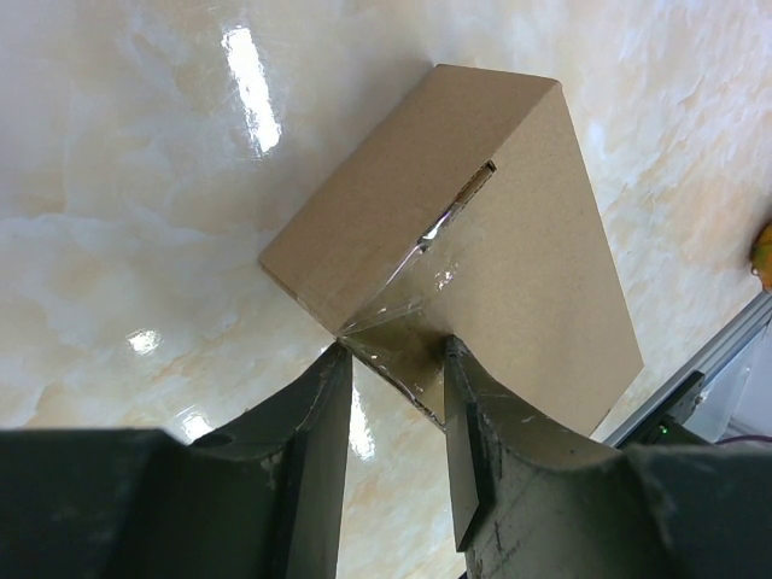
How far laterally do the gripper fingers have to travel to be aligned with the express box at (481, 243)? right: 2.5 cm
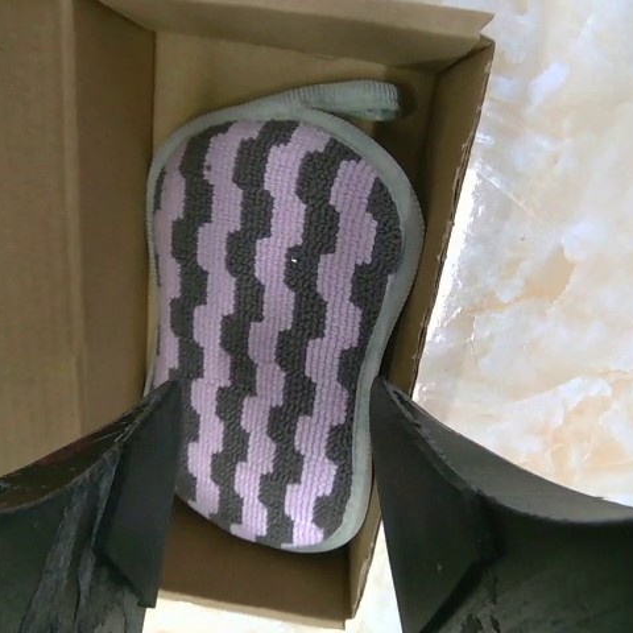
How far laterally do the gripper fingers have to travel to be aligned with the purple-and-white wavy-striped pouch at (272, 317)? left: 0.2 cm
